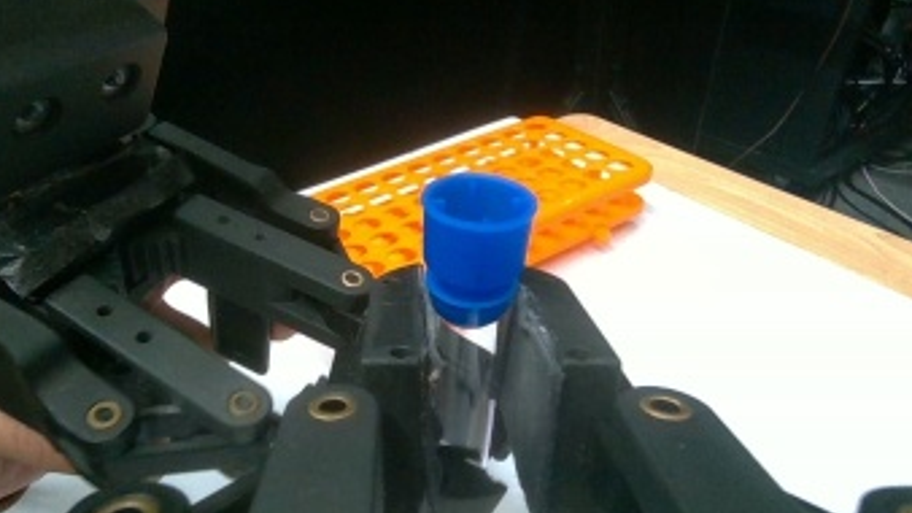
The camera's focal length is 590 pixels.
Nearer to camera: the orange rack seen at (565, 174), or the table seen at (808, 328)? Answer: The table, I think.
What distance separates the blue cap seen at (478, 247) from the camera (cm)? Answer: It's roughly 6.6 centimetres from the lens.
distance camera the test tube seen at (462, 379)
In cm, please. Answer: Close to 8.3 centimetres.
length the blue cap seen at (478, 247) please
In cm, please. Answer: About 1.9 centimetres.
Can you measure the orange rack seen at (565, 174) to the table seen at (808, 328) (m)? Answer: 0.175 metres or so.
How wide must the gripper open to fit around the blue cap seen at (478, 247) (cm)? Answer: Somewhere near 1.1 centimetres.
